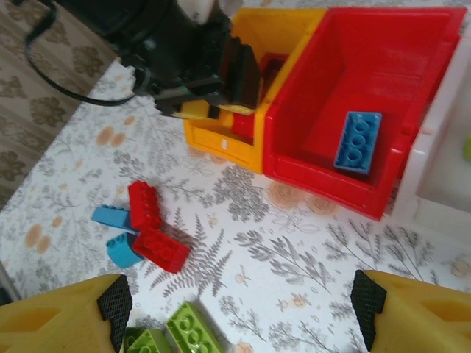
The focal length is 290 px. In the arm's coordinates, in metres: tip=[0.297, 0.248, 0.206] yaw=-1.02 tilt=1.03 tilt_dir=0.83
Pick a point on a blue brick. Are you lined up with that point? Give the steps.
Blue brick: pixel (355, 151)
Where the gripper would land, going straight down: (333, 319)
Gap right in the picture ≈ 0.050 m
Gap up in the picture ≈ 0.139 m
Picture right, in the arm's axes = (cos(yaw), sin(yaw)) = (cos(-1.02), sin(-1.02)) = (0.523, -0.852)
Picture up, in the arm's axes = (-sin(yaw), cos(yaw)) = (0.852, 0.523)
Move = gap right × picture right + gap up × picture up = 0.050 × (0.523, -0.852) + 0.139 × (0.852, 0.523) = (0.145, 0.030) m
New position = tip + move = (0.297, 0.248) + (0.145, 0.030) = (0.442, 0.278) m
Distance to move = √(0.145² + 0.030²) = 0.148 m
Lined up (within 0.02 m)? 0.148 ≥ 0.02, so no
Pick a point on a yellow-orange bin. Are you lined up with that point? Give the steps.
Yellow-orange bin: pixel (274, 31)
Where the gripper would land, going straight down: (333, 319)
Gap right in the picture ≈ -0.003 m
Gap up in the picture ≈ 0.308 m
Picture right, in the arm's axes = (cos(yaw), sin(yaw)) = (cos(-1.02), sin(-1.02)) = (0.523, -0.852)
Picture up, in the arm's axes = (-sin(yaw), cos(yaw)) = (0.852, 0.523)
Move = gap right × picture right + gap up × picture up = -0.003 × (0.523, -0.852) + 0.308 × (0.852, 0.523) = (0.261, 0.164) m
New position = tip + move = (0.297, 0.248) + (0.261, 0.164) = (0.558, 0.412) m
Distance to move = √(0.261² + 0.164²) = 0.308 m
Lined up (within 0.02 m)? 0.308 ≥ 0.02, so no
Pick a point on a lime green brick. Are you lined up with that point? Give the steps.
Lime green brick: pixel (192, 334)
Where the gripper would land, going straight down: (333, 319)
Gap right in the picture ≈ -0.135 m
Gap up in the picture ≈ -0.008 m
Picture right, in the arm's axes = (cos(yaw), sin(yaw)) = (cos(-1.02), sin(-1.02)) = (0.523, -0.852)
Picture up, in the arm's axes = (-sin(yaw), cos(yaw)) = (0.852, 0.523)
Move = gap right × picture right + gap up × picture up = -0.135 × (0.523, -0.852) + (-0.008) × (0.852, 0.523) = (-0.077, 0.111) m
New position = tip + move = (0.297, 0.248) + (-0.077, 0.111) = (0.220, 0.359) m
Distance to move = √((-0.077)² + 0.111²) = 0.135 m
Lined up (within 0.02 m)? 0.135 ≥ 0.02, so no
